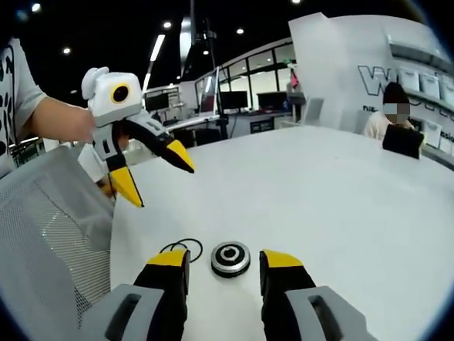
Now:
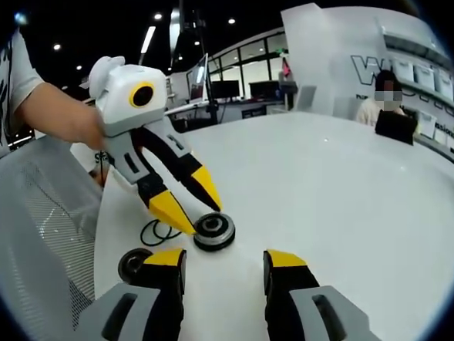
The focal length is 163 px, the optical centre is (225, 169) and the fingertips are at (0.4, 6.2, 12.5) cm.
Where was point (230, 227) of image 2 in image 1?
[246, 255]
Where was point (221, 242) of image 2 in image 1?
[237, 270]
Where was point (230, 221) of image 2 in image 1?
[246, 248]
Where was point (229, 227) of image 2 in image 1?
[245, 256]
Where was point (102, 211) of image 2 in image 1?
[116, 225]
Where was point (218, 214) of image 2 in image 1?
[234, 242]
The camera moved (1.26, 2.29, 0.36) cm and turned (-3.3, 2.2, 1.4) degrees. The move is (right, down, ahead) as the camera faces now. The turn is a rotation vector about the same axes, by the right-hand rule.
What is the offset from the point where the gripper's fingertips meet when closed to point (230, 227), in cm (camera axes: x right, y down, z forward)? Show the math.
Same point in image 1: (246, 255)
Lens distortion: too large to triangulate
Estimated depth ≈ 15.1 cm
Right of the camera ≈ 0.5 cm
Down from the camera ≈ 5.6 cm
Offset = (right, down, depth) - fingertips = (0.5, 5.6, 15.1) - (0.4, 6.2, 12.5) = (0.1, -0.6, 2.6) cm
Is that point where the fingertips would close? no
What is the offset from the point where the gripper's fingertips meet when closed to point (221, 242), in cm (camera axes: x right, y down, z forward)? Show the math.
Same point in image 1: (237, 270)
Lens distortion: too large to triangulate
Estimated depth ≈ 13.9 cm
Right of the camera ≈ -0.3 cm
Down from the camera ≈ 6.7 cm
Offset = (right, down, depth) - fingertips = (-0.3, 6.7, 13.9) - (0.4, 6.2, 12.5) = (-0.7, 0.5, 1.4) cm
Is that point where the fingertips would close? maybe
